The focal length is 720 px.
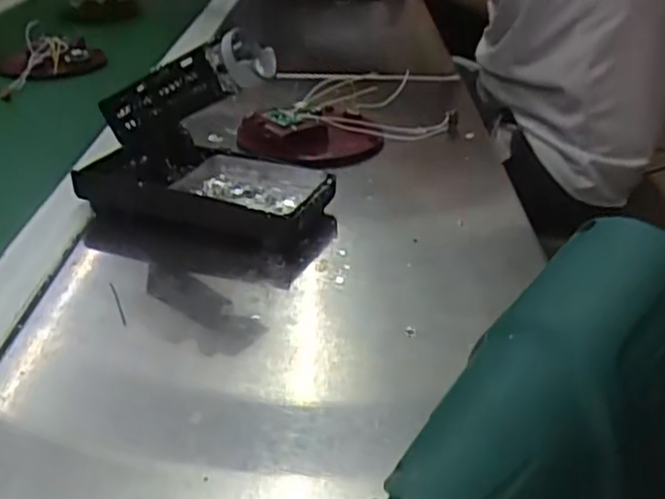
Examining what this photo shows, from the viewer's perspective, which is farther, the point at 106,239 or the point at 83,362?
the point at 106,239

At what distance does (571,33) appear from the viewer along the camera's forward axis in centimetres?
89.2

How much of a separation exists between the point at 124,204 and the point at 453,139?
1.026 ft

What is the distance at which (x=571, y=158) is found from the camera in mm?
996

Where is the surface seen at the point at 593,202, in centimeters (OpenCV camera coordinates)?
(37.6, -6.8, 104.2)

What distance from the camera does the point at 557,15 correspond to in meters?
0.90

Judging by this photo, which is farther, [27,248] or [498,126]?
[498,126]

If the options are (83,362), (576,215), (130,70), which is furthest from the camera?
(130,70)

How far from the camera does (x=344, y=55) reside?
3.873 feet

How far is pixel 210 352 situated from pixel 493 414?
25.5cm

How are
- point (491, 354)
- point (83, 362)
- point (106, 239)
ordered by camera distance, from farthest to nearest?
point (106, 239)
point (83, 362)
point (491, 354)

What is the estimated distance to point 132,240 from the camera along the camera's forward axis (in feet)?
1.61

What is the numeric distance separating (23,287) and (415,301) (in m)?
0.23

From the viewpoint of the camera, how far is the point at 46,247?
449mm

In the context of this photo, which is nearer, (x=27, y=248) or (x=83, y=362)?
(x=83, y=362)

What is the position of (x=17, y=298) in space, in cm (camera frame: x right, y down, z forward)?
(-17.9, 2.8, 40.7)

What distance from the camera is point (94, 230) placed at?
506mm

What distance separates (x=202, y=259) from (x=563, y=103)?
68.5 cm

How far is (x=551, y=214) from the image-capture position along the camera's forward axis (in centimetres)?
96.6

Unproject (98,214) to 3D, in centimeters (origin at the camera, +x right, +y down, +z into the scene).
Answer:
(-16.3, -2.5, 49.8)

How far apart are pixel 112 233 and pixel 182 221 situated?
61 mm

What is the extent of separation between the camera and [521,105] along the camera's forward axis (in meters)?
1.03

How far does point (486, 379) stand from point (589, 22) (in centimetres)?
84.4
